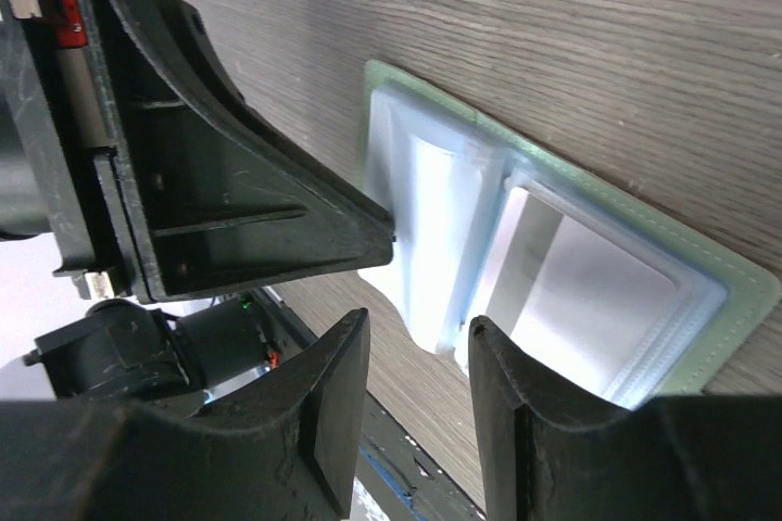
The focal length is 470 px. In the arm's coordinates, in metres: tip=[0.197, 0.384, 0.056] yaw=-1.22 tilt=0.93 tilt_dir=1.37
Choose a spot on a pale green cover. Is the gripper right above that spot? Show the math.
Pale green cover: at (753, 287)
Spot straight below the gripper: (490, 289)
Error right in the image ≈ 0.075 m
Error up in the image ≈ 0.027 m
Image right, in the arm's axes = (cos(yaw), sin(yaw)) = (cos(-1.22), sin(-1.22)) = (0.344, -0.939)
Image up, in the arm's axes = (-sin(yaw), cos(yaw)) = (0.939, 0.344)
Move = error right × image right + error up × image up = 0.075 × (0.344, -0.939) + 0.027 × (0.939, 0.344) = (0.051, -0.061) m
Goal = tip + move = (0.197, 0.384) + (0.051, -0.061) = (0.248, 0.323) m
Distance to move = √(0.051² + (-0.061)²) = 0.080 m
Lined up (within 0.02 m)? 0.080 ≥ 0.02, so no
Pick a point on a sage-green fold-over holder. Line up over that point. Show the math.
Sage-green fold-over holder: at (532, 249)
Spot straight below the gripper: (490, 289)
Error right in the image ≈ 0.016 m
Error up in the image ≈ 0.022 m
Image right, in the arm's axes = (cos(yaw), sin(yaw)) = (cos(-1.22), sin(-1.22)) = (0.344, -0.939)
Image up, in the arm's axes = (-sin(yaw), cos(yaw)) = (0.939, 0.344)
Move = error right × image right + error up × image up = 0.016 × (0.344, -0.939) + 0.022 × (0.939, 0.344) = (0.026, -0.007) m
Goal = tip + move = (0.197, 0.384) + (0.026, -0.007) = (0.223, 0.377) m
Distance to move = √(0.026² + (-0.007)²) = 0.027 m
Lined up already (within 0.02 m)? 0.027 ≥ 0.02, so no
